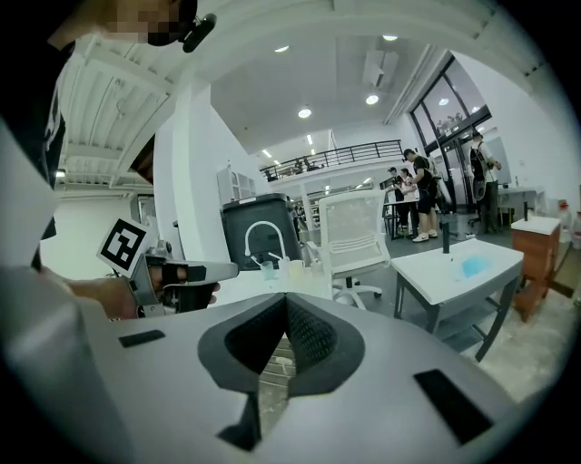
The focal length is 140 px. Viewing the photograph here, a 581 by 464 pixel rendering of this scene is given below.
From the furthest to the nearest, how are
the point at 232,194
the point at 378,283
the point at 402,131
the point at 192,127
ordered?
the point at 402,131
the point at 232,194
the point at 378,283
the point at 192,127

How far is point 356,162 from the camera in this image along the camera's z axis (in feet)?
15.99

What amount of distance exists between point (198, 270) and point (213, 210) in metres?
0.90

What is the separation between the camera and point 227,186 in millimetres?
2191

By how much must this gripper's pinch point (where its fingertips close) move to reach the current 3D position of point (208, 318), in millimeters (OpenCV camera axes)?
(-35, -6, -49)

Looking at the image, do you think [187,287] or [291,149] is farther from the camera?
[291,149]

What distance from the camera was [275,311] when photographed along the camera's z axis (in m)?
0.09

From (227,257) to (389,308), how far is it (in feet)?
4.30

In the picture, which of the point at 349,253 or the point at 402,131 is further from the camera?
the point at 402,131

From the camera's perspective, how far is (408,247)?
75.80 inches

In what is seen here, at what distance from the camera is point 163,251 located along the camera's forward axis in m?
0.16

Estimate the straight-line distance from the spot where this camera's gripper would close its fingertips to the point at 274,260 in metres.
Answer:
0.94

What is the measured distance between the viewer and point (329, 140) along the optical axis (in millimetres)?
5386

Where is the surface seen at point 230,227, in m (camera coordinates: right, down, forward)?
(-0.465, 0.001, 1.038)

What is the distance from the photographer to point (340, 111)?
4211mm

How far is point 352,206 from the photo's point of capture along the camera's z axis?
2.561 ft

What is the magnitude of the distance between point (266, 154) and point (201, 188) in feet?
19.55

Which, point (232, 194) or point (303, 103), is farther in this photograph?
point (303, 103)

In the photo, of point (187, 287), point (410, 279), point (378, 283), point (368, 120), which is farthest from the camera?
point (368, 120)

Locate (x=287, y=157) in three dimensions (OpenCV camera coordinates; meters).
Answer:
(-0.068, -3.253, 5.898)

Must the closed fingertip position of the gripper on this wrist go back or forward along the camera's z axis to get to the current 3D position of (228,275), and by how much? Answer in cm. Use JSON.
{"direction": "forward", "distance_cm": 5.7}

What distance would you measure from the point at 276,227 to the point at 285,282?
30.8 cm

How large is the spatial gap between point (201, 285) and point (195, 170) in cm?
92.7

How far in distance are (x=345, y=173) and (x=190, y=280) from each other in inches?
236.04

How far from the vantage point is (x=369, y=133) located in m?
4.61

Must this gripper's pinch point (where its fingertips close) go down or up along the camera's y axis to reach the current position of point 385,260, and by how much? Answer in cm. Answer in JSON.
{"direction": "down", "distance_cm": 17.0}

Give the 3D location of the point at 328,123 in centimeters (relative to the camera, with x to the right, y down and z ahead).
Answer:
(163.8, -434.4, 479.1)
